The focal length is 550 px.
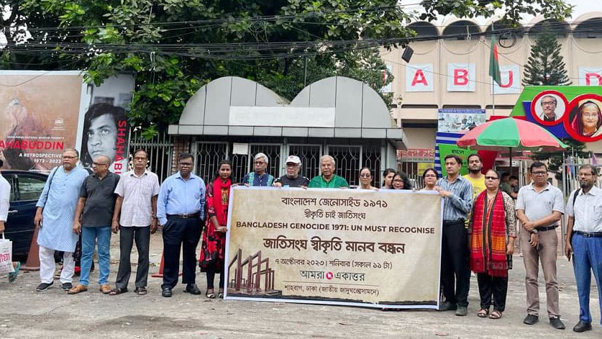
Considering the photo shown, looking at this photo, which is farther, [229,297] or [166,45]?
[166,45]

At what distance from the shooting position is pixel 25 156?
1439cm

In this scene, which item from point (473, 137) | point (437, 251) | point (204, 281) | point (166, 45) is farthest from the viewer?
point (166, 45)

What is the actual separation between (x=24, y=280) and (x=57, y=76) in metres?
8.48

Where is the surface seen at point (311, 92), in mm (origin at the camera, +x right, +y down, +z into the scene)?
(236, -1779, 12607)

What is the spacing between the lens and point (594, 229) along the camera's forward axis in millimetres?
5113

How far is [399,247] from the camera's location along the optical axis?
5964 millimetres

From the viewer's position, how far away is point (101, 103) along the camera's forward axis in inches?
556

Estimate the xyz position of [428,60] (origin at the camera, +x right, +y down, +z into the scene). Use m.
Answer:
(10.09, -8.66, 42.75)

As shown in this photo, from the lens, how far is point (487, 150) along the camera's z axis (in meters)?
13.5

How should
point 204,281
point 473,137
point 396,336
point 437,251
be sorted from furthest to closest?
point 473,137 → point 204,281 → point 437,251 → point 396,336

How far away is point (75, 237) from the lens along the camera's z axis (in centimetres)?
679

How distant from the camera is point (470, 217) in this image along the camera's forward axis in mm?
5828

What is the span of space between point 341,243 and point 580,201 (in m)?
2.47

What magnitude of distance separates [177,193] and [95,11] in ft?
29.5

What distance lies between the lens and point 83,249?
6.64m

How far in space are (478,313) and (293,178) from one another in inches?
102

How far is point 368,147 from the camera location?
12.5 metres

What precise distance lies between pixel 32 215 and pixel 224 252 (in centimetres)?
385

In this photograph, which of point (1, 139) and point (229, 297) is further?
point (1, 139)

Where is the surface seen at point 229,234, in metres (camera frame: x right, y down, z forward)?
(-0.80, 0.74, 6.28)

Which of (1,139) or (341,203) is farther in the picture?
(1,139)

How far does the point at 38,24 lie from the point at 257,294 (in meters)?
14.7
